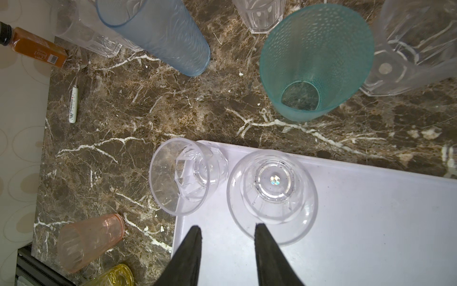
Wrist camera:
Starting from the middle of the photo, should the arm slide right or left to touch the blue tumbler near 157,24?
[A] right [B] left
B
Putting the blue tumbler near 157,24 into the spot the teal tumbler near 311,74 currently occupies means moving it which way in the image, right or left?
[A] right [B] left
A
